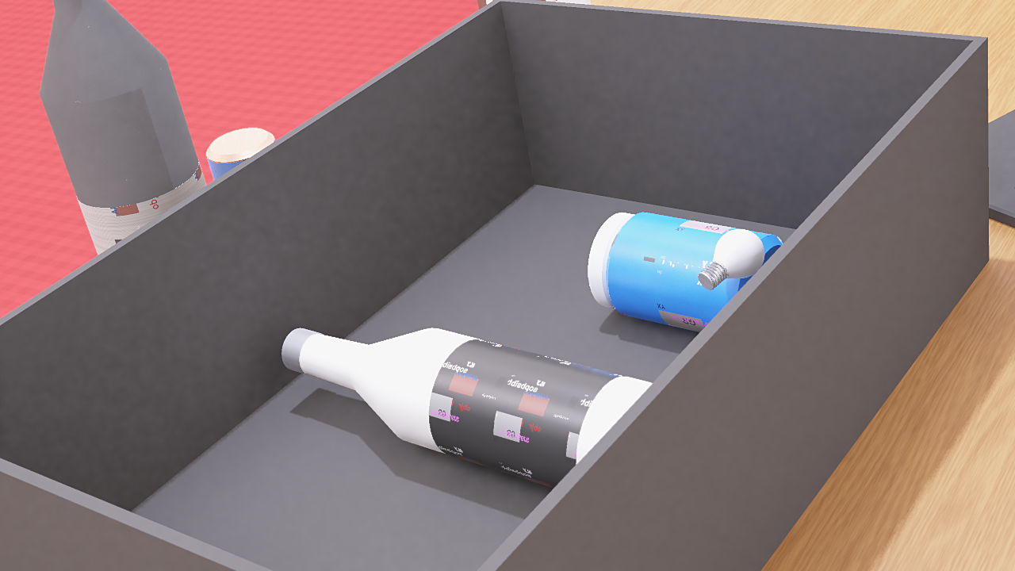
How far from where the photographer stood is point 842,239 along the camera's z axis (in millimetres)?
812

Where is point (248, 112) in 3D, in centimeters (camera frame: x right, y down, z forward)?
(-69.6, -46.6, 390.1)

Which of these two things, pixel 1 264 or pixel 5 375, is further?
pixel 1 264

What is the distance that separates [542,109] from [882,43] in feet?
1.023

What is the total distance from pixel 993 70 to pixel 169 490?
80.5 centimetres

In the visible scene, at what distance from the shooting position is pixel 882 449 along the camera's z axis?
2.868 ft

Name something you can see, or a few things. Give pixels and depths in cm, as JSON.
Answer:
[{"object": "bulb", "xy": [733, 258], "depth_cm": 91.7}, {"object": "bottle", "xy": [475, 396], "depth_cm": 87.4}]

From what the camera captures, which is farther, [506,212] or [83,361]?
[506,212]

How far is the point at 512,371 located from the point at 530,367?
11 mm

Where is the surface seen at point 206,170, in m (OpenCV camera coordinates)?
(-0.750, -0.286, 3.617)

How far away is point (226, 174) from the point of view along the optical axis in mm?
968

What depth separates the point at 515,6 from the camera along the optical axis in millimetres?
1159

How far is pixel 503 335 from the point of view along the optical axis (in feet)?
3.449

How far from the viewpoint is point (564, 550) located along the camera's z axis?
629 mm

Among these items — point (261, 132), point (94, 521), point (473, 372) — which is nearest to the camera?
point (94, 521)

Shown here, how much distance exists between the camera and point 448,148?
1.145 metres

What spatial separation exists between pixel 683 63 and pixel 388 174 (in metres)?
0.237

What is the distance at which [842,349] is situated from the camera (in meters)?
0.841
